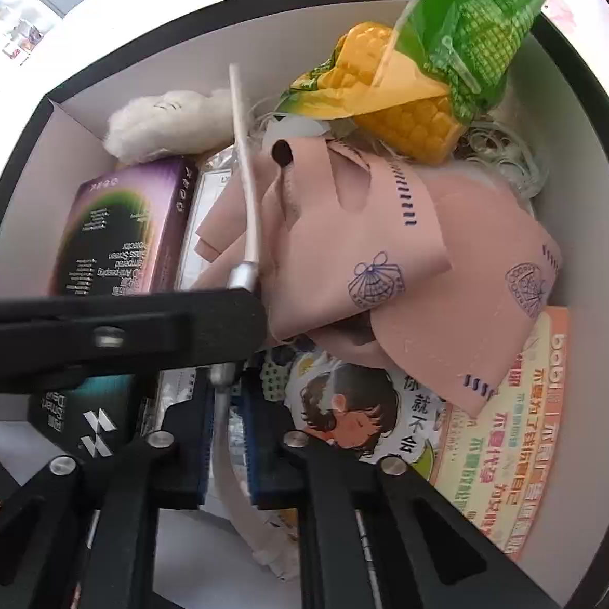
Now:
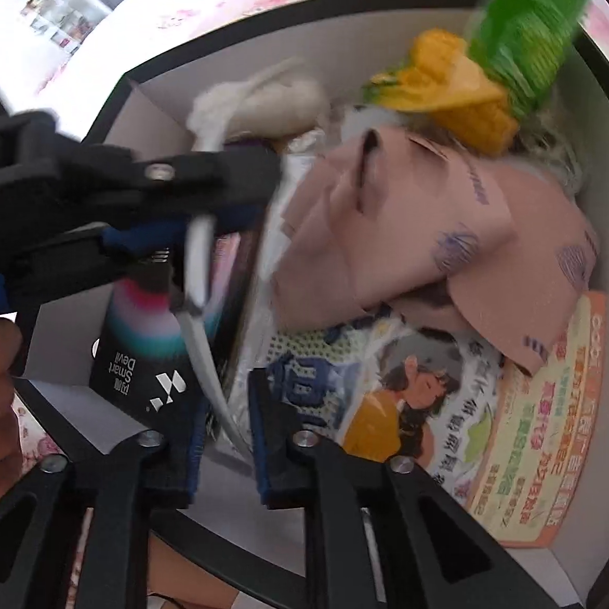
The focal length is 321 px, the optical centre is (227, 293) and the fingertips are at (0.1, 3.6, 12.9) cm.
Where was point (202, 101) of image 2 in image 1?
[118, 120]
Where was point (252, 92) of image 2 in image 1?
[167, 107]
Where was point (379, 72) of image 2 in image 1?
[302, 75]
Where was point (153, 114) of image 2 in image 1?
[74, 131]
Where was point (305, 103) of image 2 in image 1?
[224, 114]
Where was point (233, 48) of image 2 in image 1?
[150, 60]
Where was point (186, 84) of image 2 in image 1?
[103, 102]
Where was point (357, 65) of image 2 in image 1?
[283, 67]
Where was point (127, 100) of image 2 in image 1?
[48, 120]
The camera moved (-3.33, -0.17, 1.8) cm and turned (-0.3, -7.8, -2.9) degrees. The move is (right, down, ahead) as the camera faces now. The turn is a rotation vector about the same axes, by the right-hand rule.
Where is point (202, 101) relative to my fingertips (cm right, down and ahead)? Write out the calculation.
Match in image 1: (118, 120)
Lens distortion: too large to triangulate
Depth by eye ~ 19.6 cm
Right of the camera ~ -1.7 cm
Down from the camera ~ -13.5 cm
From the fingertips = (right, down, depth) - fingertips = (-1.7, -13.5, 19.6) - (0.1, 3.6, 12.9) = (-1.8, -17.1, 6.7) cm
Is that point where the fingertips would close? no
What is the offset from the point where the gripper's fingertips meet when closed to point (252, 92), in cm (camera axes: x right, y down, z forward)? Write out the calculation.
Match in image 1: (167, 107)
Lens distortion: too large to triangulate
Depth by eye ~ 18.1 cm
Right of the camera ~ 1.7 cm
Down from the camera ~ -13.2 cm
From the fingertips = (right, down, depth) - fingertips = (1.7, -13.2, 18.1) - (0.1, 3.6, 12.9) = (1.6, -16.8, 5.2) cm
Is that point where the fingertips would close? no
